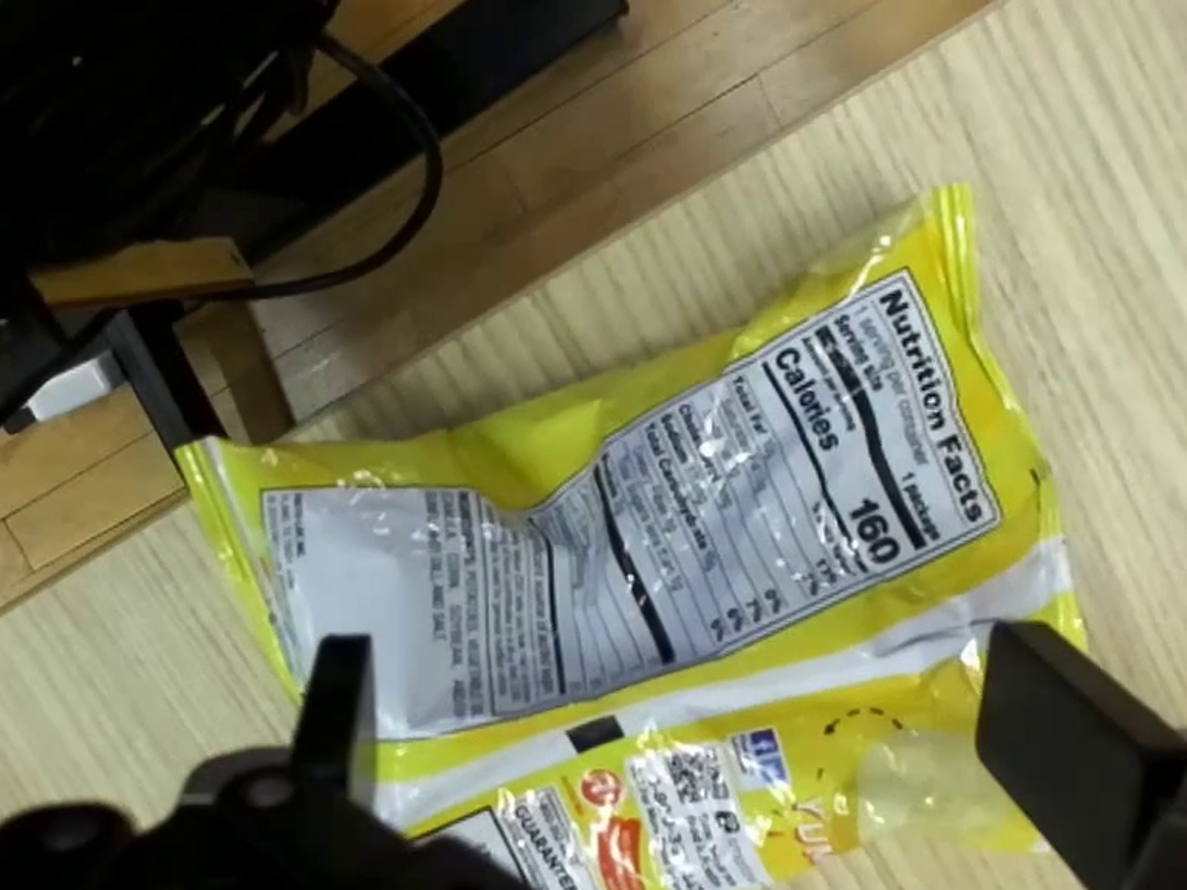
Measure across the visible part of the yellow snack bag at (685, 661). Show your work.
True span ≈ 10.4 cm
Edge pixels: (589, 378), (763, 889)
Span in the image = √((763 - 589)² + (889 - 378)²) = 540 px
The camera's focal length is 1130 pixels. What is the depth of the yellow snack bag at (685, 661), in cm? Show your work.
Distance from the camera = focal length · true span / span in the image = 1130 · 10.4 / 540 = 21.8 cm
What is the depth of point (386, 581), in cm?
20.7
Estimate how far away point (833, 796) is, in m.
0.206
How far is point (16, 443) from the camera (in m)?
1.022
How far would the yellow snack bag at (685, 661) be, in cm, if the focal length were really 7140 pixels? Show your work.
Distance from the camera = focal length · true span / span in the image = 7140 · 10.4 / 540 = 137.5 cm
